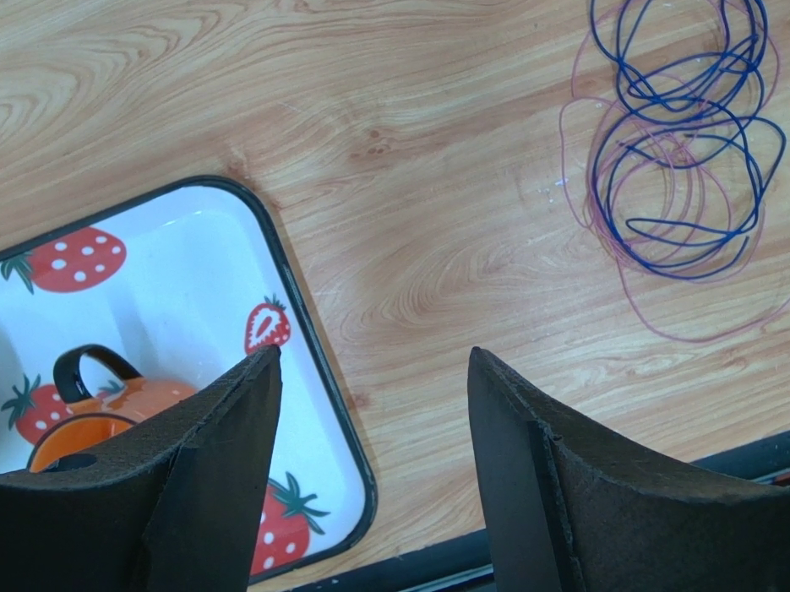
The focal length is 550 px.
Along the camera's viewing axis, the orange mug is twenty-nine centimetres out.
Along the camera's viewing axis, the strawberry-print tray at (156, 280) is thirty-six centimetres out.
Measured left/right from the fingertips, the strawberry-print tray sits fifteen centimetres to the left.
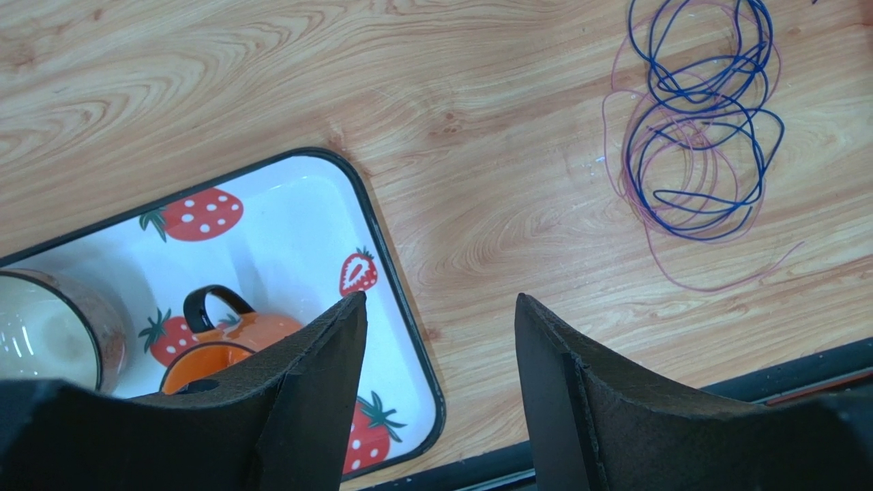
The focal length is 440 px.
Along the camera's viewing axis, the orange mug is twenty-eight centimetres out.
Along the camera's viewing axis, the strawberry-print tray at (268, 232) is thirty-six centimetres out.
Measured left/right from the fingertips, the orange mug sits thirteen centimetres to the left.
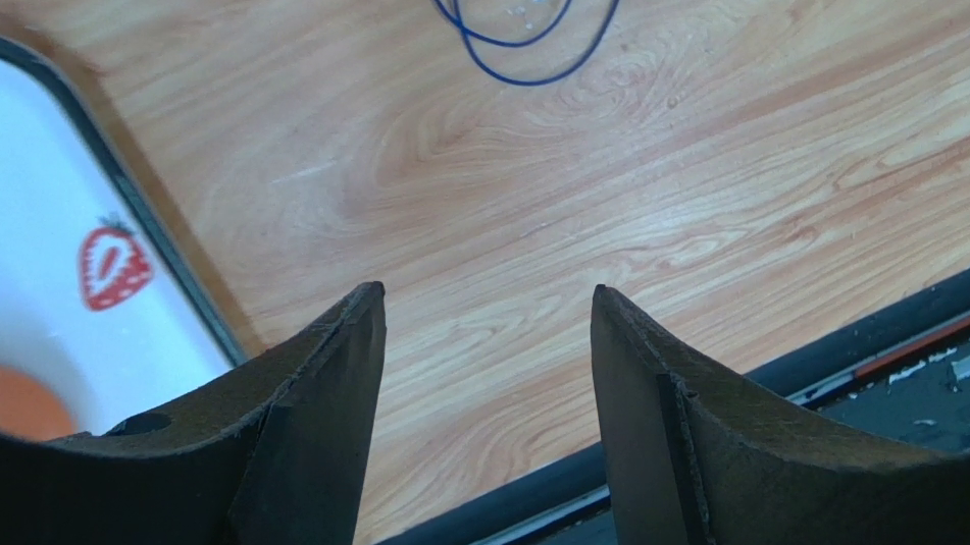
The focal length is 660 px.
Along the camera's viewing axis, the strawberry-printed tray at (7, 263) is twenty-eight centimetres out.
Measured left/right from the fingertips, the strawberry-printed tray sits twenty centimetres to the left.
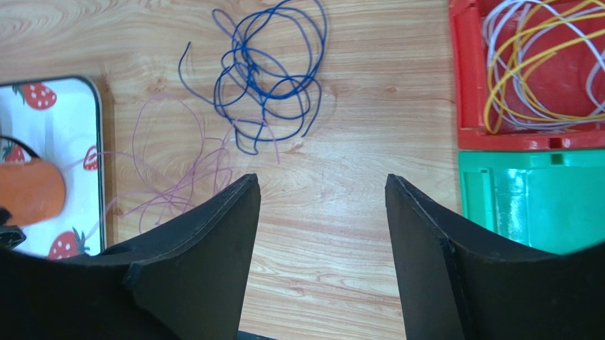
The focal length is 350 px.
Along the camera's viewing axis, the red plastic bin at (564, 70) is twenty-seven centimetres out.
Measured left/right from the fingertips, the red plastic bin sits nineteen centimetres to the right.
